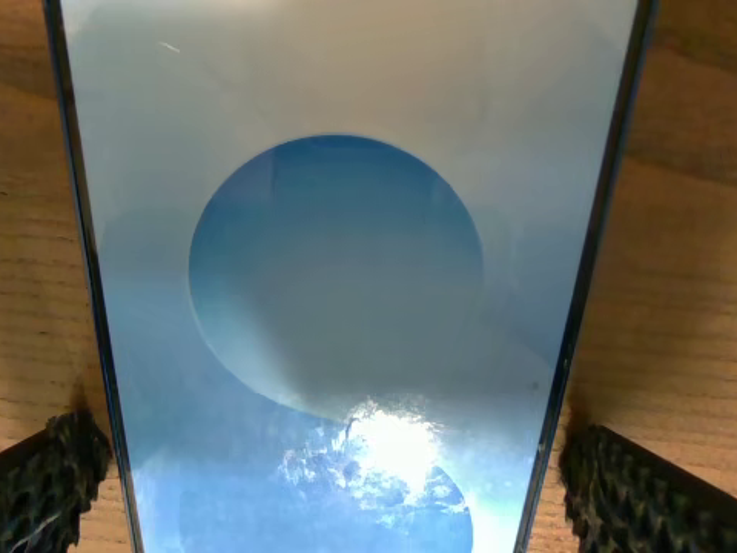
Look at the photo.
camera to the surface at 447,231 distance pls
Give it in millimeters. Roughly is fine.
Approx. 73 mm.
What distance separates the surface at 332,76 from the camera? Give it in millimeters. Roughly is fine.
Approx. 64 mm.
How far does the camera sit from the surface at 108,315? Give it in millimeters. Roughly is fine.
Approx. 74 mm.
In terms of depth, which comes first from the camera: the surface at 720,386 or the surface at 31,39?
The surface at 31,39.
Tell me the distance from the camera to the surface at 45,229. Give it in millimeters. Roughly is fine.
Approx. 76 mm.
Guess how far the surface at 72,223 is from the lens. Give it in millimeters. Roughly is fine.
Approx. 76 mm.
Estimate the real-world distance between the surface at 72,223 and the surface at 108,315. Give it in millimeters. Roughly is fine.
Approx. 16 mm.
